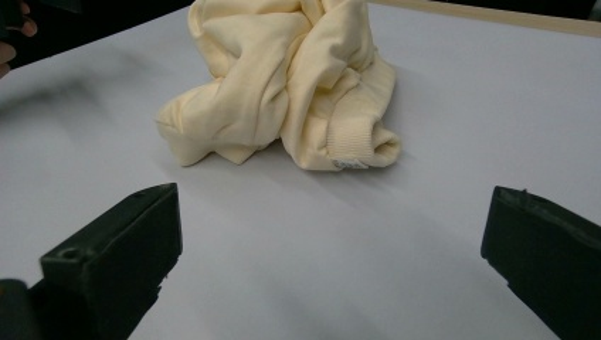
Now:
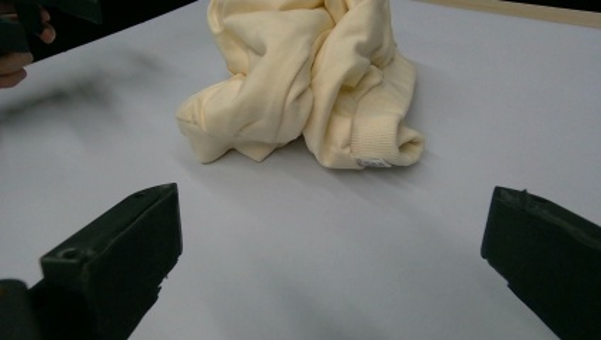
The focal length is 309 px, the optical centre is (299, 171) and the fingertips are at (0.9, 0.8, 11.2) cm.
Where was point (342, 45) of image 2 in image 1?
[317, 48]
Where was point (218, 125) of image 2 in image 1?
[196, 127]
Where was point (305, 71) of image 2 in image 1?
[280, 73]
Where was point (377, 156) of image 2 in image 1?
[353, 157]
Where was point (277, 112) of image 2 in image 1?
[252, 114]
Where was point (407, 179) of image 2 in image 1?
[385, 180]
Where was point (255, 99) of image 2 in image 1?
[231, 101]
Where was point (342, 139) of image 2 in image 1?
[318, 141]
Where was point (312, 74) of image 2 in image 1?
[288, 76]
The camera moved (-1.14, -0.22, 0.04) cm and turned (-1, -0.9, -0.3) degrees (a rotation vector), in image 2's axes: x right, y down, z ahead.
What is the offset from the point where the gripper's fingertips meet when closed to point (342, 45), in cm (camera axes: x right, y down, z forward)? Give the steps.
Same point in image 1: (317, 48)
Lens distortion: small
Without the rotation = (317, 48) rotated by (1, 0.9, 0.3) degrees = (323, 42)
Disparity in x = 323 - 342 = -19 px
Pixels from centre = 323 - 299 = 24 px
Depth = (focal length × move right - pixels from centre × move ahead) / disparity = (309 × (-1.14) - 24 × 0.04) / (-19) = (-352.26 - 0.96) / (-19) = -353.22 / (-19) = 18.6 cm
Right of the camera = (x - centre x) × depth / focal length = (342 - 299) × 18.6 / 309 = 2.6 cm
Down from the camera = (y - centre y) × depth / focal length = (45 - 171) × 18.6 / 309 = -7.6 cm
Offset = (right, down, depth) - fingertips = (2.6, -7.6, 18.6) - (0.9, 0.8, 11.2) = (1.7, -8.4, 7.4) cm
Between the fingers? no
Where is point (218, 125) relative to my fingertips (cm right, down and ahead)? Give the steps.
Same point in image 1: (196, 127)
Lens distortion: small
Without the rotation = (196, 127) rotated by (1, 0.9, 0.3) degrees = (201, 121)
Disparity in x = 201 - 218 = -17 px
Pixels from centre = 201 - 299 = -98 px
Depth = (focal length × move right - pixels from centre × move ahead) / disparity = (309 × (-1.14) - (-98) × 0.04) / (-17) = (-352.26 - (-3.92)) / (-17) = -348.34 / (-17) = 20.5 cm
Right of the camera = (x - centre x) × depth / focal length = (218 - 299) × 20.5 / 309 = -5.4 cm
Down from the camera = (y - centre y) × depth / focal length = (125 - 171) × 20.5 / 309 = -3.1 cm
Offset = (right, down, depth) - fingertips = (-5.4, -3.1, 20.5) - (0.9, 0.8, 11.2) = (-6.3, -3.9, 9.3) cm
Between the fingers? no
